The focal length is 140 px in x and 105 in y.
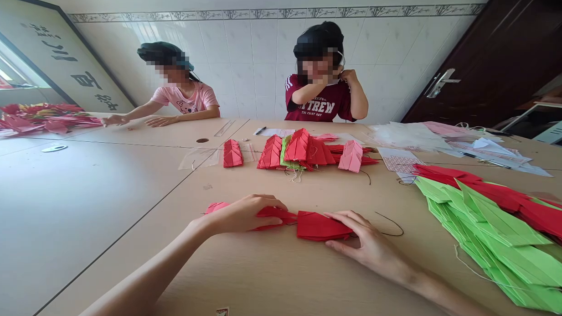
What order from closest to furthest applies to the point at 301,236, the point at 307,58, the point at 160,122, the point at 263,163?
the point at 301,236
the point at 263,163
the point at 307,58
the point at 160,122

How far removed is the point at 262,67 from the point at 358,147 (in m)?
1.617

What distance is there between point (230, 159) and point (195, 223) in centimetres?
29.2

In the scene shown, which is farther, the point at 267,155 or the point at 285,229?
the point at 267,155

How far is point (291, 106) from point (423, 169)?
69.2 centimetres

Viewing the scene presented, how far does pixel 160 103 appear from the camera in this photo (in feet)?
3.092

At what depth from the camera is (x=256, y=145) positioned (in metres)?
0.585

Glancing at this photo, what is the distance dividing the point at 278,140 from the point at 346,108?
62.6 cm

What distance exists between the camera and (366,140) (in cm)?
68.4

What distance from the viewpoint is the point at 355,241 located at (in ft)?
0.816

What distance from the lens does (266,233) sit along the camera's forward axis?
0.260 m

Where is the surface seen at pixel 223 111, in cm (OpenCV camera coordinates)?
(-81.1, -86.9, 199.8)

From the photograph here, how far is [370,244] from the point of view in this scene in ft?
0.696

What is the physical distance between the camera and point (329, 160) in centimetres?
44.9

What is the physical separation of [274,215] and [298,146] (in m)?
0.254

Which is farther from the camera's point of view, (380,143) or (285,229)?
(380,143)

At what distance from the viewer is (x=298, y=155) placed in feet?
1.321

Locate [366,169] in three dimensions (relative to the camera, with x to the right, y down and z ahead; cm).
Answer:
(27.1, 4.9, 46.6)

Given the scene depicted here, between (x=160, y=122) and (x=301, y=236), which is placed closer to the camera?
(x=301, y=236)

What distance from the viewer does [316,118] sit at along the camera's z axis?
930 mm

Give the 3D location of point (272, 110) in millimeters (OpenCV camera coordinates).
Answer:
(-114, -841, 1911)

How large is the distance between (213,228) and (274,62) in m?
1.895

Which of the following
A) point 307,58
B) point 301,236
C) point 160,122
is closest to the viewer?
point 301,236
